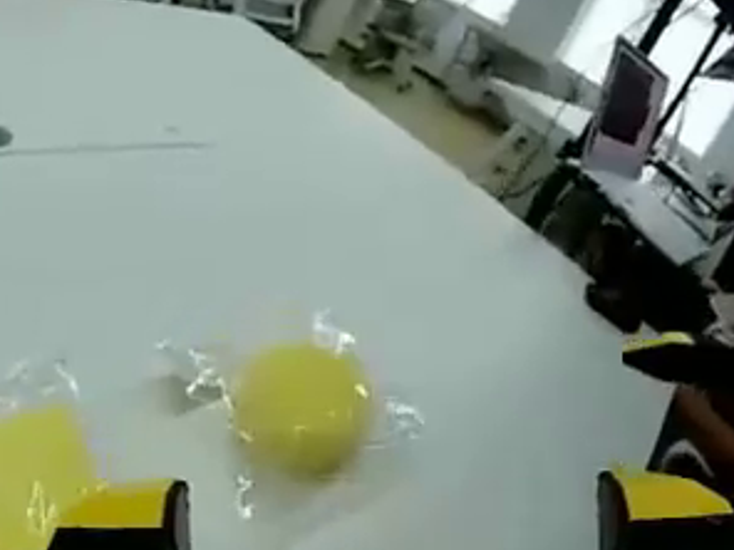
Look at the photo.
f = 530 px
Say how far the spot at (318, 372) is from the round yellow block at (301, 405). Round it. 3 centimeters
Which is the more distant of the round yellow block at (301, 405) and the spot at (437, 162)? The spot at (437, 162)
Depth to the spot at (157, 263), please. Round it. 39 centimeters
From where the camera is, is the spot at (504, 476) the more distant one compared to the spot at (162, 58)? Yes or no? No
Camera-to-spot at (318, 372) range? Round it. 32 centimeters
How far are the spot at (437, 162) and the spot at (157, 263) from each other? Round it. 59 centimeters
